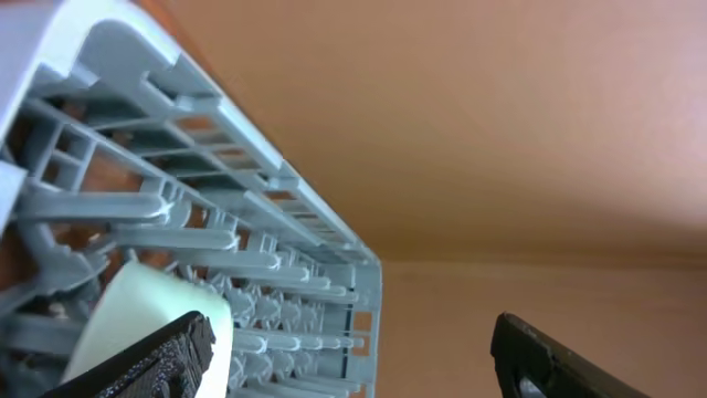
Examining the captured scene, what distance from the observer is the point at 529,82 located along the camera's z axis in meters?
0.29

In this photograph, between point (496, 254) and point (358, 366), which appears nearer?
point (358, 366)

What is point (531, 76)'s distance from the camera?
0.921 feet

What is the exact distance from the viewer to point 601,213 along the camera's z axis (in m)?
0.45

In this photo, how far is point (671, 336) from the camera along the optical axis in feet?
1.67

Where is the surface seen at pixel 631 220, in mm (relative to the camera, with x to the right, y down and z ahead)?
(360, 29, 453)

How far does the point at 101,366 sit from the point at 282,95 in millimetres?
303

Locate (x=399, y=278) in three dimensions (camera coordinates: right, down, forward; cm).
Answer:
(9.1, 14.7, 65.9)

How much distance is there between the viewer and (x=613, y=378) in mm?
60

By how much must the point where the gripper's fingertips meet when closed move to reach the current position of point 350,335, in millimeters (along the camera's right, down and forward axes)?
(1, 156, 401)

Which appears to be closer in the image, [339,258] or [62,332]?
[62,332]

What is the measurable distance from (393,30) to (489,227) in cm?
35.5

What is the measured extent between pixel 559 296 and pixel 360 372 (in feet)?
1.13

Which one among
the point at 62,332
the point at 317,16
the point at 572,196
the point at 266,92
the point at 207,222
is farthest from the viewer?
the point at 572,196

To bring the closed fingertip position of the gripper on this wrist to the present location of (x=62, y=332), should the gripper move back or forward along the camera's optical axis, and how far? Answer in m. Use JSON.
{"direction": "forward", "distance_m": 0.051}

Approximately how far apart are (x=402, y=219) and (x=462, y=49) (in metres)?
0.30

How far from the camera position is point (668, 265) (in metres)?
0.55

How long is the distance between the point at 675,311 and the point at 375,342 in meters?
0.45

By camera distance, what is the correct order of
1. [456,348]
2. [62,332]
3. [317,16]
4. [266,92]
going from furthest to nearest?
[456,348] → [266,92] → [317,16] → [62,332]

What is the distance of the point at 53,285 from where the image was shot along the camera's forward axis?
0.17 m

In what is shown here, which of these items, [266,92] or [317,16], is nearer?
[317,16]

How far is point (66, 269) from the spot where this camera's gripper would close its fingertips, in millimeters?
157

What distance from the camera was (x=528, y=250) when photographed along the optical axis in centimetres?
57.3

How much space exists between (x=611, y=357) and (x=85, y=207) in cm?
66.1

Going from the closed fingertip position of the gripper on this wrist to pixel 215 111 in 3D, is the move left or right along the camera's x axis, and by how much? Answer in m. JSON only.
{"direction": "left", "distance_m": 0.065}

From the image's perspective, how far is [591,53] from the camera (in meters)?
0.26

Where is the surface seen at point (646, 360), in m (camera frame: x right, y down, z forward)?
(0.424, 0.232, 0.507)
